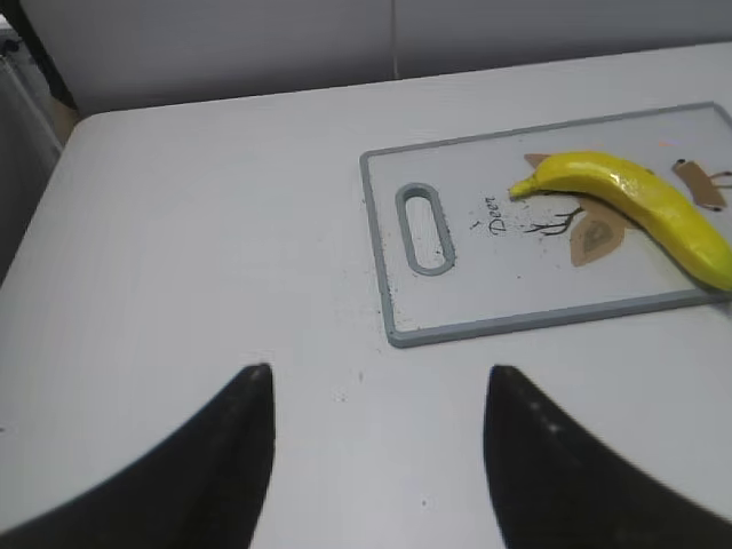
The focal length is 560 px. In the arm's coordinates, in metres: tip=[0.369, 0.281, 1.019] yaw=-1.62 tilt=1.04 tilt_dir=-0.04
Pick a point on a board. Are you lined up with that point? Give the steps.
Board: at (458, 310)
Spot straight below the gripper: below the image
Error right in the image: about 0.062 m
Error up in the image: about 0.194 m
Image right, in the arm's axes = (cos(yaw), sin(yaw)) = (cos(-1.62), sin(-1.62)) = (-0.049, -0.999)
Image up, in the arm's axes = (-sin(yaw), cos(yaw)) = (0.999, -0.049)
Move = error right * image right + error up * image up = 0.062 * (-0.049, -0.999) + 0.194 * (0.999, -0.049) = (0.191, -0.071) m
New position = tip + move = (0.369, 0.281) + (0.191, -0.071) = (0.560, 0.210) m
Distance to move = sqrt(0.191^2 + (-0.071)^2) = 0.204 m
Lined up (within 0.02 m)? 0.204 >= 0.02, so no
